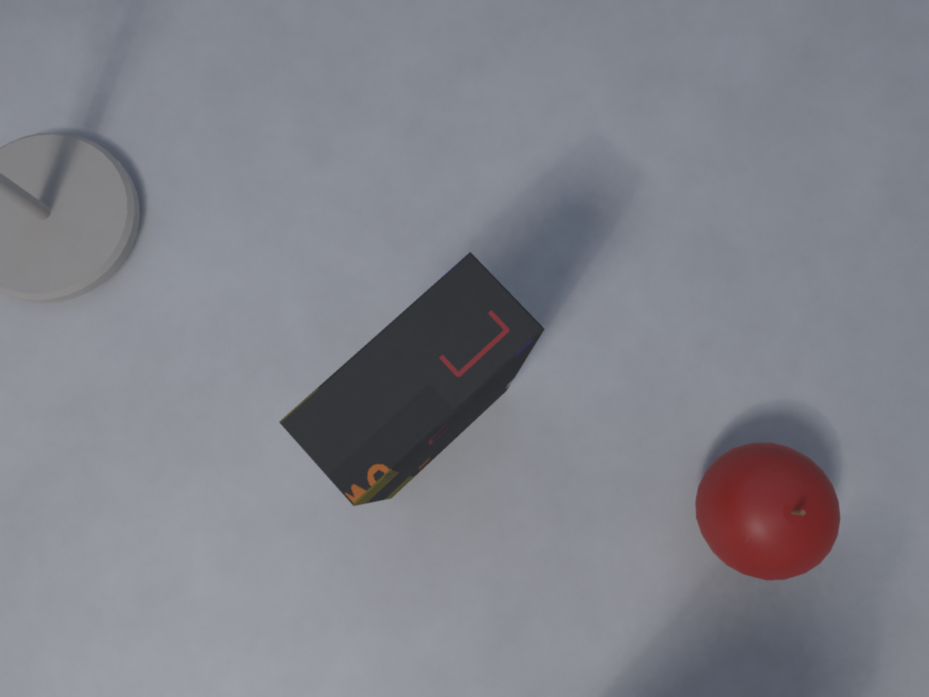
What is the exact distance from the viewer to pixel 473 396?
0.895ft

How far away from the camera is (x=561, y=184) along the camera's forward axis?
47.6 cm

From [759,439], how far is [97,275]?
40.6 centimetres

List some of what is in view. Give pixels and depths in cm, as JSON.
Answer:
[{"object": "box", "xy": [416, 384], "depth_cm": 26.8}]

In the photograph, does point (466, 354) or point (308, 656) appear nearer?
point (466, 354)

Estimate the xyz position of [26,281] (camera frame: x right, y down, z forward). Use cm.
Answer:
(-25.7, -3.9, 44.3)

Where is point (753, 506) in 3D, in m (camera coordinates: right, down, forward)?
(0.146, 0.080, 0.380)

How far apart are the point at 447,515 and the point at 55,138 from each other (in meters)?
0.329

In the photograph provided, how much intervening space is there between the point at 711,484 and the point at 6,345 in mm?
415

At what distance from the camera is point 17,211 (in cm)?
45.0

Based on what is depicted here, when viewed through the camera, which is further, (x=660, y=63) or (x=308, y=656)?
(x=660, y=63)

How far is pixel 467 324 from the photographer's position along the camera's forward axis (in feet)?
0.894

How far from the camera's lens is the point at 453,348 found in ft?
0.889

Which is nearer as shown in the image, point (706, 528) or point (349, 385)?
point (349, 385)

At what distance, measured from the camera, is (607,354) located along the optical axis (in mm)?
457

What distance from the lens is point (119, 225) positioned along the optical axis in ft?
1.477

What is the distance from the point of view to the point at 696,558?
0.436m

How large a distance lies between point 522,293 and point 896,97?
0.281 meters
